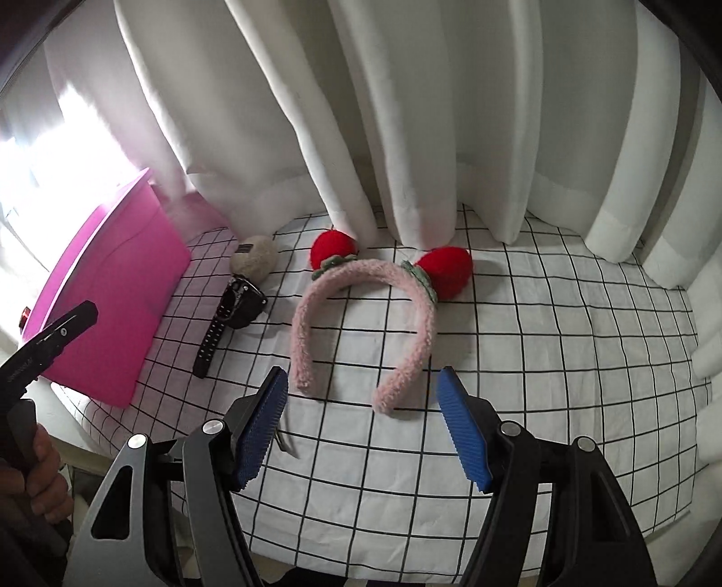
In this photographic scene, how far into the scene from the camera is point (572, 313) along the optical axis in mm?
247

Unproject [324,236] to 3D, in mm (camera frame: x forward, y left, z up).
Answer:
(333, 47, 88)

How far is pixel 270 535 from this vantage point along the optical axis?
18.5 cm

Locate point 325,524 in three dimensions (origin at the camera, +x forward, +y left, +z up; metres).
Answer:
(0.189, 0.033, -0.192)

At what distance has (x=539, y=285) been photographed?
0.906ft

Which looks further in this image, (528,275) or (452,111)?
(528,275)

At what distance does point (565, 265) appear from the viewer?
280 mm

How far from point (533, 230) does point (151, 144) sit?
626 mm

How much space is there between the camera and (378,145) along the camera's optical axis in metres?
0.23

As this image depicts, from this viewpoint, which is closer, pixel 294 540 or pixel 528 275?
pixel 294 540

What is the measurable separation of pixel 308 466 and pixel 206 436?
0.626 feet

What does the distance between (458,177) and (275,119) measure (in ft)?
0.85

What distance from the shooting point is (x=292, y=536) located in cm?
18.4

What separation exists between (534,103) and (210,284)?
1.558 feet

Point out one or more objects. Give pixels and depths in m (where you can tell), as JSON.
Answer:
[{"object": "cream pompom", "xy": [255, 258], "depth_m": 0.335}, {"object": "black wristwatch", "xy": [230, 311]}, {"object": "cloth-covered table", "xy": [565, 362], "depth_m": 0.223}]

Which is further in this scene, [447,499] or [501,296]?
[501,296]

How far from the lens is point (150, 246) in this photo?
0.33 m

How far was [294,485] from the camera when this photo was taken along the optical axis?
0.704ft
